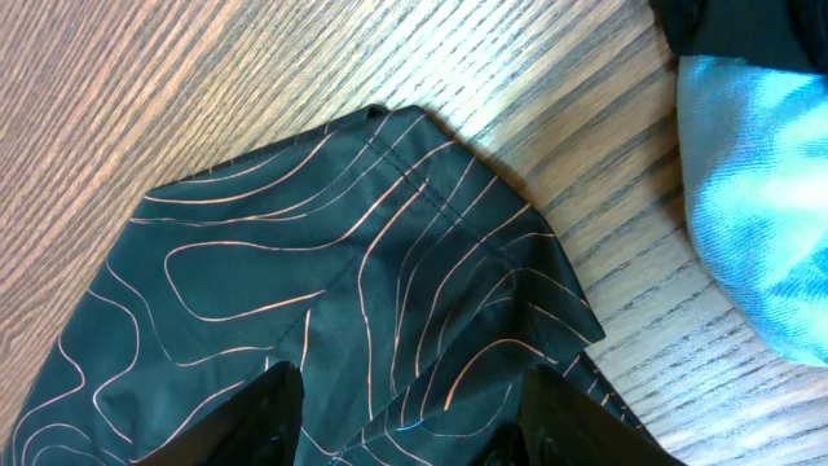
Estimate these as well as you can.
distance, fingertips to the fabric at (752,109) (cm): 10.2
